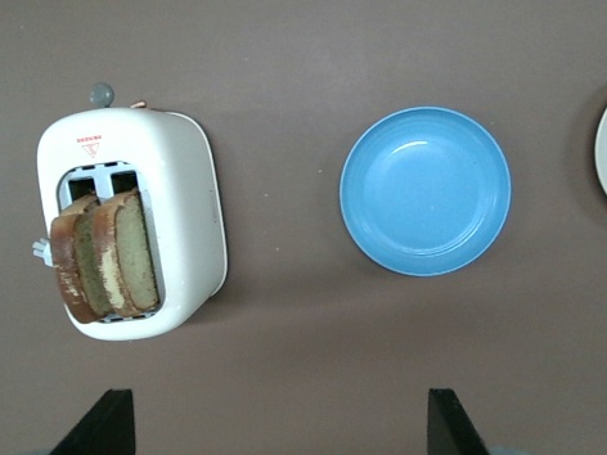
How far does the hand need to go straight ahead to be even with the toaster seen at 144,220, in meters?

~0.308 m

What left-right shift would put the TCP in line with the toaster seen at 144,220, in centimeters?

left by 15.0 cm

